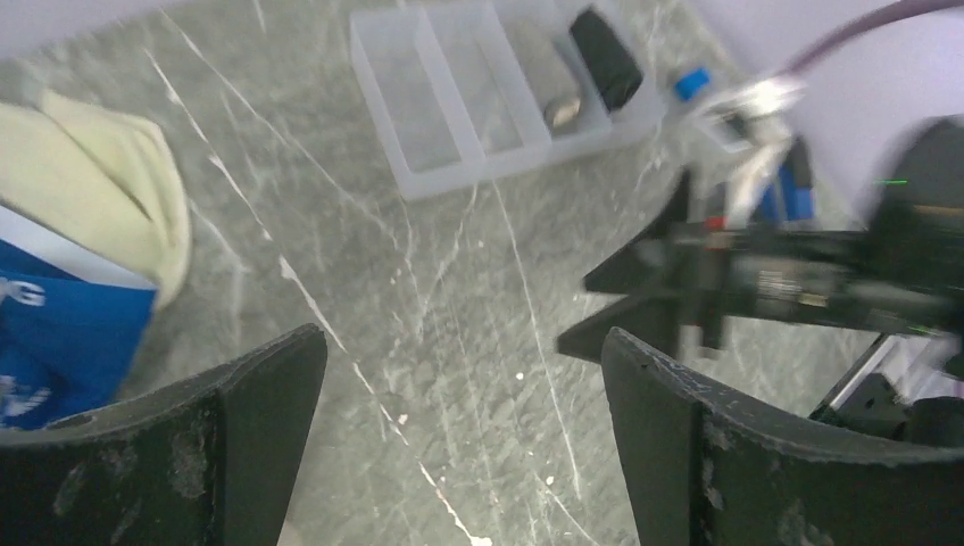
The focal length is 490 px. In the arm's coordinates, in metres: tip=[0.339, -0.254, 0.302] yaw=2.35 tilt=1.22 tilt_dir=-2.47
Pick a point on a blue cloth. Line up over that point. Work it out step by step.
Blue cloth: at (75, 302)
Going straight down, the gripper lands at: (383, 398)
Offset right in the image ≈ -0.220 m
Offset up in the image ≈ 0.055 m
Image right, in the arm's axes = (cos(yaw), sin(yaw)) = (cos(2.35), sin(2.35)) = (-0.703, 0.711)
Image up, in the arm's axes = (-sin(yaw), cos(yaw)) = (-0.711, -0.703)
Move = offset right × image right + offset up × image up = -0.220 × (-0.703, 0.711) + 0.055 × (-0.711, -0.703) = (0.116, -0.195) m
Target = tip + move = (0.339, -0.254) + (0.116, -0.195) = (0.455, -0.449) m
Length of the move = √(0.116² + (-0.195)²) = 0.227 m
Already lined up (within 0.02 m)? 0.227 ≥ 0.02, so no
